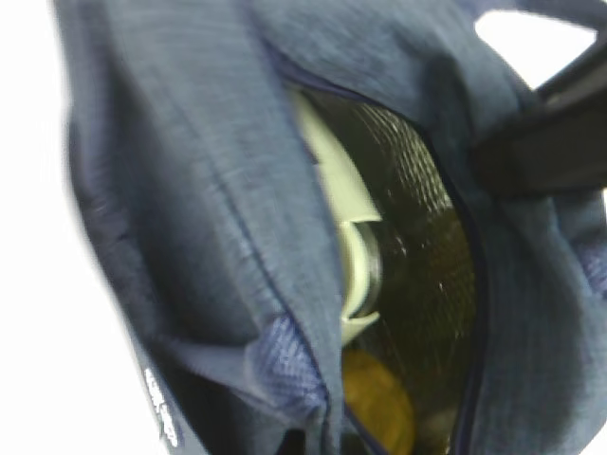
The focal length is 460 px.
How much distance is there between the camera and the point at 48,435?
220 mm

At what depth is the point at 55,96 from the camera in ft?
0.800

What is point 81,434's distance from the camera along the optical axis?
0.731 feet

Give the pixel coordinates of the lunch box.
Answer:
(346, 247)

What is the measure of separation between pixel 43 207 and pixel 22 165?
0.97 inches

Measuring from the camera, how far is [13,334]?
0.732 ft

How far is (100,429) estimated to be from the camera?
0.225 metres

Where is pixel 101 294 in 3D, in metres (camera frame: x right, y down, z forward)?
(-0.102, 0.040, 0.234)

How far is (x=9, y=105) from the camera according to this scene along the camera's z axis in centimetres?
23.9

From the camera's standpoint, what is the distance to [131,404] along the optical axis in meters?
0.229

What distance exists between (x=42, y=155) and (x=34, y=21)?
0.234 ft

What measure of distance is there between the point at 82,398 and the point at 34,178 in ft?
0.364

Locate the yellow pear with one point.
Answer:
(379, 397)

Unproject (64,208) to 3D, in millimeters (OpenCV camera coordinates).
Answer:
(-121, -3, 235)

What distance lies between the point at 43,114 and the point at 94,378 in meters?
0.136

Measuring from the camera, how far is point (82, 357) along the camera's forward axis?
0.228 metres
